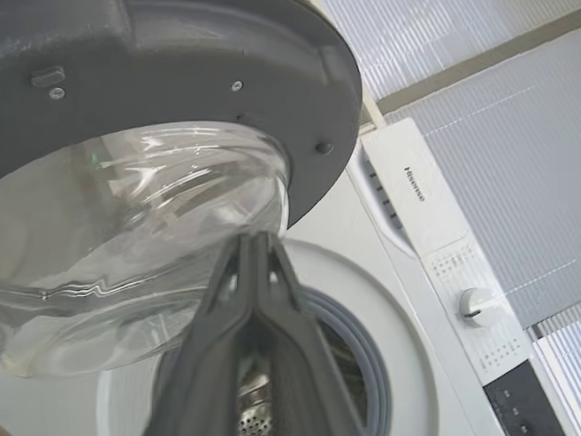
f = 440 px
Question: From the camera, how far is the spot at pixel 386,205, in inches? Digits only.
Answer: 22.3

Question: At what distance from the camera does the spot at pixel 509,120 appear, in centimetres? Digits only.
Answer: 134.7

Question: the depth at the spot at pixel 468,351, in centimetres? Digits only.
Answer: 56.9

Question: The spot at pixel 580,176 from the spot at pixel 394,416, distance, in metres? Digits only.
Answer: 1.134

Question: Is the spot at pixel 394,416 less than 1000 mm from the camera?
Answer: yep

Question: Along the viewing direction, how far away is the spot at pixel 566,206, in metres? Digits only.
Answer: 1.348

